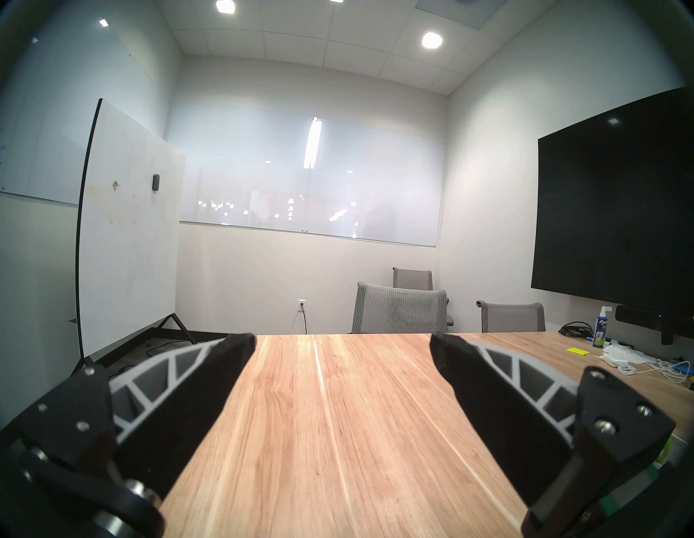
Relative to the camera, the surface at 500,52 sits at a depth of 191 cm.
Along the camera's viewing axis, the surface at 161,323 is 242 cm out.
The estimated depth of the surface at 326,328 from the camera is 280 cm.
Along the camera's viewing axis, the surface at 456,56 is 217 cm out.
The real-world distance between the surface at 161,323 and the surface at 560,321 is approximately 328 cm.
Checking the surface at 449,363 against the surface at 560,321, the farther from the camera turns out to be the surface at 560,321.
